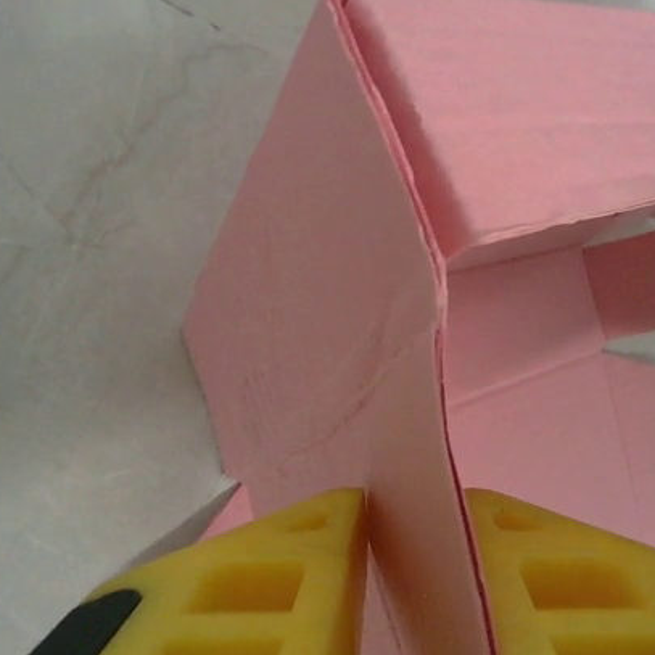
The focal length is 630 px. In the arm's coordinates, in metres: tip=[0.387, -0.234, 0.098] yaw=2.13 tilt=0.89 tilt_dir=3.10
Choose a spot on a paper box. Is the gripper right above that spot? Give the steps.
Paper box: at (404, 314)
Spot straight below the gripper: (249, 497)
Error right in the picture ≈ -0.015 m, after correcting for the viewing angle (in raw pixels, the point is right of the landing spot)
Error up in the picture ≈ 0.026 m
Picture right, in the arm's axes = (cos(yaw), sin(yaw)) = (cos(2.13), sin(2.13)) = (-0.531, 0.848)
Picture up, in the arm's axes = (-sin(yaw), cos(yaw)) = (-0.848, -0.531)
Move = error right × picture right + error up × picture up = -0.015 × (-0.531, 0.848) + 0.026 × (-0.848, -0.531) = (-0.014, -0.027) m
Target = tip + move = (0.387, -0.234) + (-0.014, -0.027) = (0.373, -0.261) m
Distance to move = √((-0.014)² + (-0.027)²) = 0.030 m
Lined up (within 0.02 m)? 0.030 ≥ 0.02, so no
